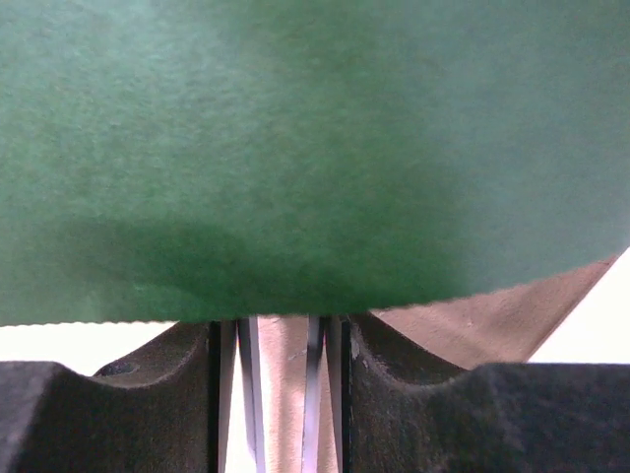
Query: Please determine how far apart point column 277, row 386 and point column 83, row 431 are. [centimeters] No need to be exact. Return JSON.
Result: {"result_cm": 13}
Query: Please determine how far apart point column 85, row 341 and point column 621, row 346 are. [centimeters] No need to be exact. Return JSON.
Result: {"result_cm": 20}
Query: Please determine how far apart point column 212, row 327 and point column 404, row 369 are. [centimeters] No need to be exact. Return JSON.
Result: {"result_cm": 5}
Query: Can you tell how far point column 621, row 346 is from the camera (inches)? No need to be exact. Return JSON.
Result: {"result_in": 5}
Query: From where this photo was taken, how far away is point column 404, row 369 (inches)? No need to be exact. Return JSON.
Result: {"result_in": 3}
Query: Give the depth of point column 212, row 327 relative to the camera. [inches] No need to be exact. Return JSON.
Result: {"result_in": 4}
